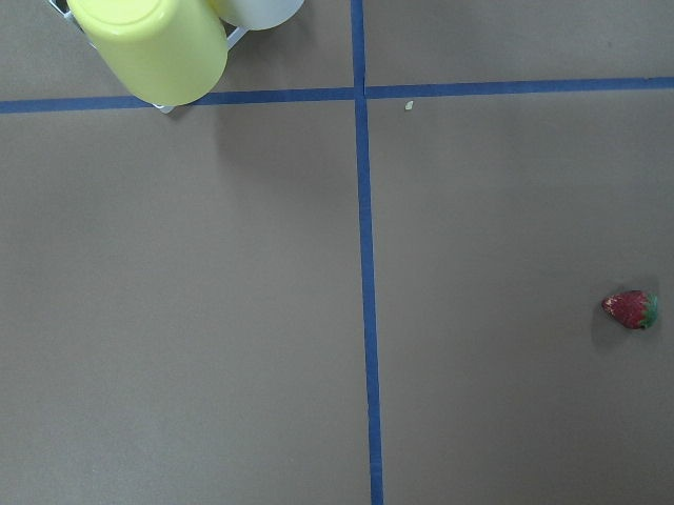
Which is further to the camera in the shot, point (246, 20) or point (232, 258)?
point (232, 258)

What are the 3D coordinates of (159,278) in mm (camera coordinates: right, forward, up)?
(-143, 394, -18)

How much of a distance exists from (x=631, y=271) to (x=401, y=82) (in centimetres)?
24.3

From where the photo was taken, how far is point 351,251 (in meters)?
0.396

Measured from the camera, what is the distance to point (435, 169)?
0.396m

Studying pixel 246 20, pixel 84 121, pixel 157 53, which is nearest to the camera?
pixel 157 53

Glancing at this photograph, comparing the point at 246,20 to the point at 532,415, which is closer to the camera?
the point at 246,20

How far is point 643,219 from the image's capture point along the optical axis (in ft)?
1.308

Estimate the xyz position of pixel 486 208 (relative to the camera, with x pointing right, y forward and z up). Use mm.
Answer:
(120, 397, 38)

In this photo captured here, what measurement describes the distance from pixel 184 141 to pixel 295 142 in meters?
0.089

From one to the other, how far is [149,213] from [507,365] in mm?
315

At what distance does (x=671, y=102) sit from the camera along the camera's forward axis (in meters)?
0.398

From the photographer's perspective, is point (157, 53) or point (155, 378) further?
point (155, 378)

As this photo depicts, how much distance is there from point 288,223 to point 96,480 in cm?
26.0

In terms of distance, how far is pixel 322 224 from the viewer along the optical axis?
0.396 meters

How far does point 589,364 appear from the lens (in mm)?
400

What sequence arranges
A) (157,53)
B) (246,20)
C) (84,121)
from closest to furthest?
(157,53) → (246,20) → (84,121)

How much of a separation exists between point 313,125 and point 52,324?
264 millimetres

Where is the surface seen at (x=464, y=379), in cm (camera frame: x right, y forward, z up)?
(10.3, 39.8, -10.1)

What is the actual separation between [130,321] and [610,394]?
39.5 cm

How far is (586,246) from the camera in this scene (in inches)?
15.69

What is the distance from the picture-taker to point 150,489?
0.397 m

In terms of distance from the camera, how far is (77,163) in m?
0.392
